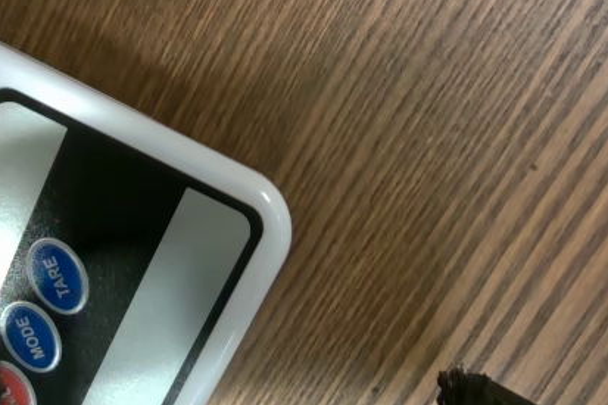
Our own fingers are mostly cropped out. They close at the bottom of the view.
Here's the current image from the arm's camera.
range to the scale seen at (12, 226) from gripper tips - 5.3 centimeters
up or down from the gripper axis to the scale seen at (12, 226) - up
